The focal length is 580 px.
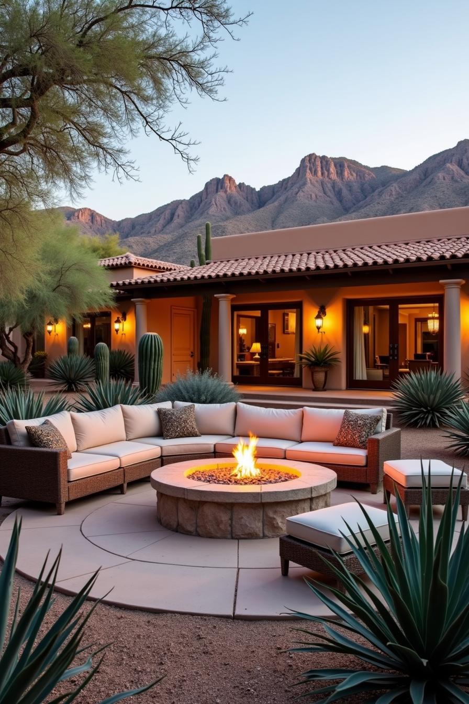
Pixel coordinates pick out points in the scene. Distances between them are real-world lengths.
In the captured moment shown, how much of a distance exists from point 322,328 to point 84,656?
1419cm

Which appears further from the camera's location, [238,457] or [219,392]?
[219,392]

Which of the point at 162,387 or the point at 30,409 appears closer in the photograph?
the point at 30,409

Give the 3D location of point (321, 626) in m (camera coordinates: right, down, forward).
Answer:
(0.57, 1.80, 3.82)

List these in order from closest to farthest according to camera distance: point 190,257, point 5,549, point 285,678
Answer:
1. point 285,678
2. point 5,549
3. point 190,257

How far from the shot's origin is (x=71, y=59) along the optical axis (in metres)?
7.65

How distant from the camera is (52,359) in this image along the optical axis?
23766mm

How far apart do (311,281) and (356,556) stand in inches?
523

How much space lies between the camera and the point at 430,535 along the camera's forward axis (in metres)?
2.76

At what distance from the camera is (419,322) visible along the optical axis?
16.5 metres

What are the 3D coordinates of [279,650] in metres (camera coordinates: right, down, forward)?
(0.27, 1.77, 3.45)

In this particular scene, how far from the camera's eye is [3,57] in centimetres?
769

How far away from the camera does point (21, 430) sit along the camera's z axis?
21.9ft

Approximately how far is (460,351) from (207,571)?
37.2 feet

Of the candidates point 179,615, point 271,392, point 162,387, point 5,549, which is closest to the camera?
point 179,615

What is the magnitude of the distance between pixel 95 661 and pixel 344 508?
222 cm

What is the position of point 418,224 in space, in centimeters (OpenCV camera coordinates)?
(547, -378, 1733)

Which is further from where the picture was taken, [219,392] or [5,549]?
[219,392]

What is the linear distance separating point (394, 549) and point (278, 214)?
230ft

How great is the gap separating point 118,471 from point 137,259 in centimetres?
1612

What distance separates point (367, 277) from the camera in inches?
597

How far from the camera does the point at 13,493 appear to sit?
6.55m

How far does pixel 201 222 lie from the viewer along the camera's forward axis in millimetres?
73500
